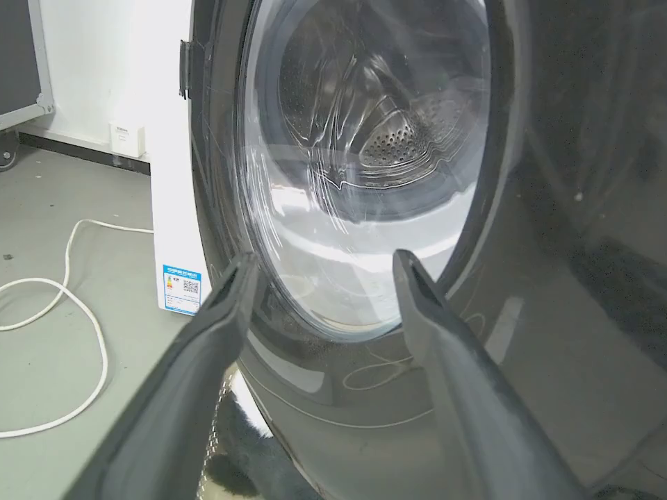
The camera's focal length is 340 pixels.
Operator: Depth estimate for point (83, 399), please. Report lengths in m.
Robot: That's 0.498 m.
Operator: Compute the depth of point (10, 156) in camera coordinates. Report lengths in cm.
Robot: It's about 95.2 cm away.
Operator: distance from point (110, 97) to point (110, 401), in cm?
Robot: About 88.6 cm apart.
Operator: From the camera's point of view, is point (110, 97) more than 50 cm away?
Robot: yes
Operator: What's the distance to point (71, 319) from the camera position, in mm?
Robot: I'd estimate 604 mm.
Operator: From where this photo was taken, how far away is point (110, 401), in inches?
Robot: Close to 19.9 in.
